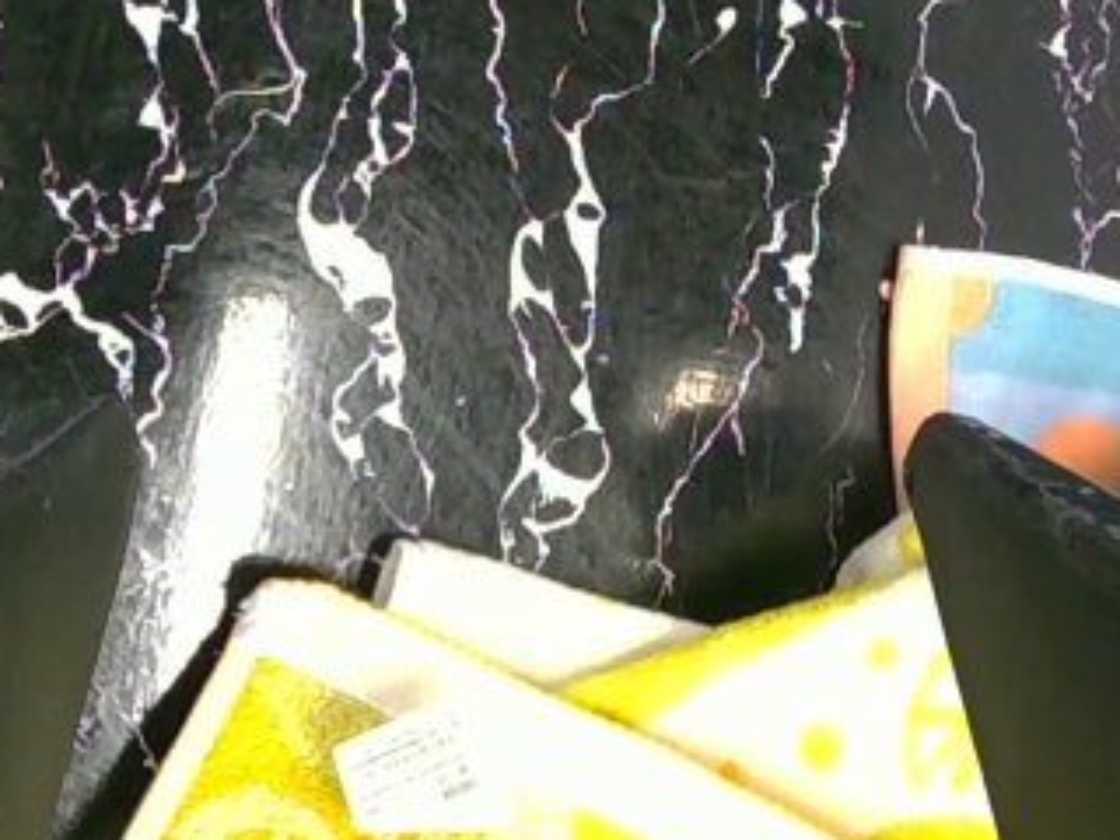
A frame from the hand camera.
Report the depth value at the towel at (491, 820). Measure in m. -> 0.303 m.
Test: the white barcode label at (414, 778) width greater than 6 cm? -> Nope.
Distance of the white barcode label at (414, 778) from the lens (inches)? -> 11.6 in.
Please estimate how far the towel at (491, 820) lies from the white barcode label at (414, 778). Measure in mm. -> 22 mm.
